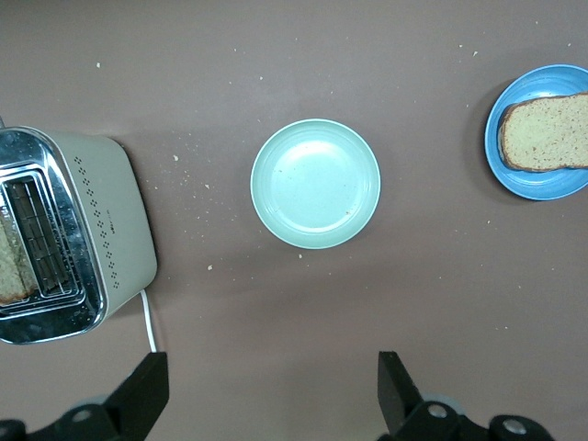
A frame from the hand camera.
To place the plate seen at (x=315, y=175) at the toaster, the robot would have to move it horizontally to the left in the image.
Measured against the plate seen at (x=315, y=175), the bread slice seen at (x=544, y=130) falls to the right in the image.
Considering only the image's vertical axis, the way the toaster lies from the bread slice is down.
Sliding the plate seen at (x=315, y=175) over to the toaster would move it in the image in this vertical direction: down.
